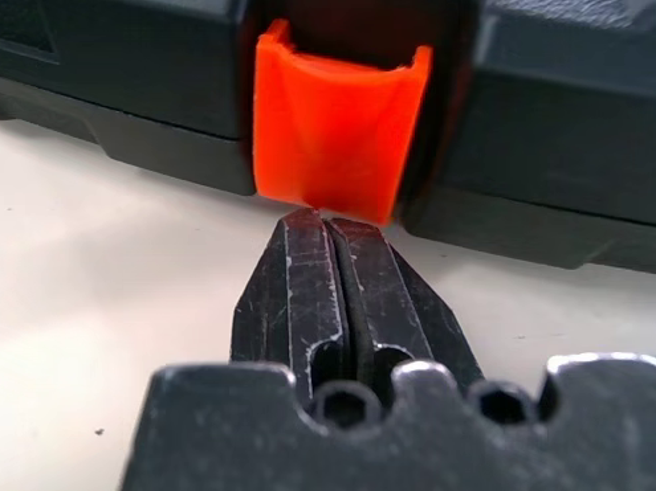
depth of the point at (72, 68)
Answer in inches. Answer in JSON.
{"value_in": 3.4}
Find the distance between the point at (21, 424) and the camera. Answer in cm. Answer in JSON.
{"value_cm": 9.7}
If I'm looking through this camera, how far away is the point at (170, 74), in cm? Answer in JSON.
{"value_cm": 8.1}
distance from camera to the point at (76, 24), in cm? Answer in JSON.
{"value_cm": 7.8}
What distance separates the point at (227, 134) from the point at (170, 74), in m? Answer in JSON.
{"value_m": 0.014}
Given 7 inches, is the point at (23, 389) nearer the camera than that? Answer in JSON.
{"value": true}
